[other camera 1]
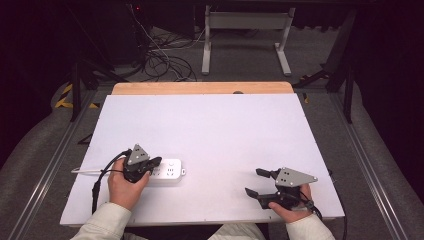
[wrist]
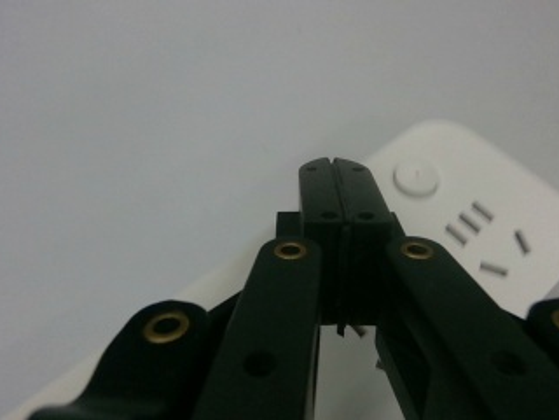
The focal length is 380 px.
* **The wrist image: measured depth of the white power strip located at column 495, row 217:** 4.5 inches
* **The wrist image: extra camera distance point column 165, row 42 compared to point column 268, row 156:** 2.1 inches
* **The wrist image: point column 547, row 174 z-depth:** 6.1 inches
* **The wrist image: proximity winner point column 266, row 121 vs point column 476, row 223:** point column 476, row 223
